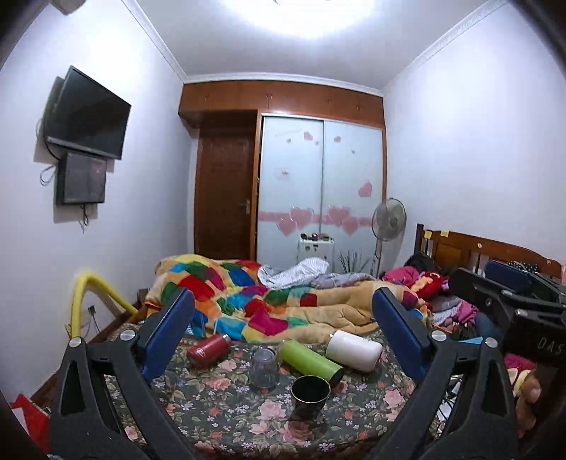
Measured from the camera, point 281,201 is 239 cm away.
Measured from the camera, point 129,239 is 149 cm away.
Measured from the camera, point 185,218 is 285 cm away.
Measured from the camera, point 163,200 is 213 cm away.
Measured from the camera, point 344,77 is 210 cm away.
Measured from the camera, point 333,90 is 223 cm away.
